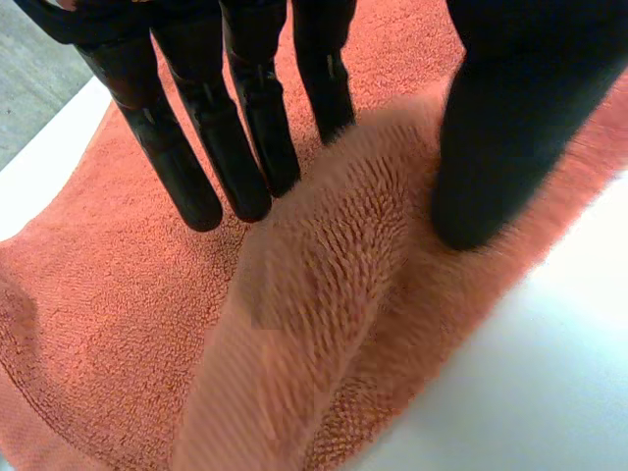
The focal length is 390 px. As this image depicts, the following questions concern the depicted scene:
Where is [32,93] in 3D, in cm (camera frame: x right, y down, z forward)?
(-36.3, -18.7, 49.2)

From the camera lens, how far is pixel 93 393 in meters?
0.15

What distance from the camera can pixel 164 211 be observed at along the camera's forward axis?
7.86 inches

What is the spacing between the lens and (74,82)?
1.712 ft

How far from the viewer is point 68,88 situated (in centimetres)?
51.9

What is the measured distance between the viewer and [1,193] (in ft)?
1.37

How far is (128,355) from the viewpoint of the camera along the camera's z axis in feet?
0.50

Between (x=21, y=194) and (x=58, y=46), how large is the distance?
252 mm

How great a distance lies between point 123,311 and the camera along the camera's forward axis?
17.1 cm

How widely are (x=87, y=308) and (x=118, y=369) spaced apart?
0.05 meters

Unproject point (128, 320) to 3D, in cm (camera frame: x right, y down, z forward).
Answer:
(-8.1, 3.5, 16.6)

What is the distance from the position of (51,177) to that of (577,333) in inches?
16.18

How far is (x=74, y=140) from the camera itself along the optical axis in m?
0.39

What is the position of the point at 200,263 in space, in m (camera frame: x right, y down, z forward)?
(-0.051, 0.011, 0.172)

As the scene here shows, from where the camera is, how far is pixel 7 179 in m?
0.44

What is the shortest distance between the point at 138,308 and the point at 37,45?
50.3 centimetres

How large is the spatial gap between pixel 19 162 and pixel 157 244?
40.1 centimetres
